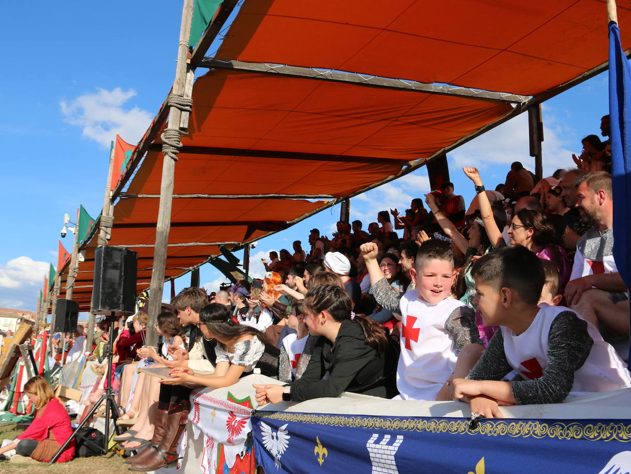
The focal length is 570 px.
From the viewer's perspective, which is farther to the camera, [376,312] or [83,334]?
[83,334]

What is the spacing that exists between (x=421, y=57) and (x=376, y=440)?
3.93 meters

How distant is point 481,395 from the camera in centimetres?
202

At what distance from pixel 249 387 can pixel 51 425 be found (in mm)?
3952

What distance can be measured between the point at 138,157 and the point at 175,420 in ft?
12.0

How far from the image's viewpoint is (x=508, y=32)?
4.84 m

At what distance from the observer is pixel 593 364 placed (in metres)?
2.07

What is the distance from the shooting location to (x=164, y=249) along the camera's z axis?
19.9 feet

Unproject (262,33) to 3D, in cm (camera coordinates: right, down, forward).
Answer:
(-44, -171, 476)

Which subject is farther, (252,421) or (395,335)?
(395,335)

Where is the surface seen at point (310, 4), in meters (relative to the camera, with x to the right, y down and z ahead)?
(-0.04, -1.80, 4.39)

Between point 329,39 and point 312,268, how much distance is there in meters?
2.34

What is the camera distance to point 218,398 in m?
4.45

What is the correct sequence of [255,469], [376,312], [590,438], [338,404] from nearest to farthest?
[590,438]
[338,404]
[255,469]
[376,312]

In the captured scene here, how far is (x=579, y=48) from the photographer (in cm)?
512

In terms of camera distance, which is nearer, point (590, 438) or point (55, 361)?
point (590, 438)

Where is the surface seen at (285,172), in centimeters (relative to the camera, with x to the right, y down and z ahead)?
(-46, -98, 851)

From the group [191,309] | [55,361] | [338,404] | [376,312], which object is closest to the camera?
[338,404]

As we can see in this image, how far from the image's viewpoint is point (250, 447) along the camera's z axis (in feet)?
12.2

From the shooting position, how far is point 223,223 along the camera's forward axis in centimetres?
1256

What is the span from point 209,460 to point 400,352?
1912mm

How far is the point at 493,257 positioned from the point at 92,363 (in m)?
8.63

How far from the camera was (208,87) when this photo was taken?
221 inches
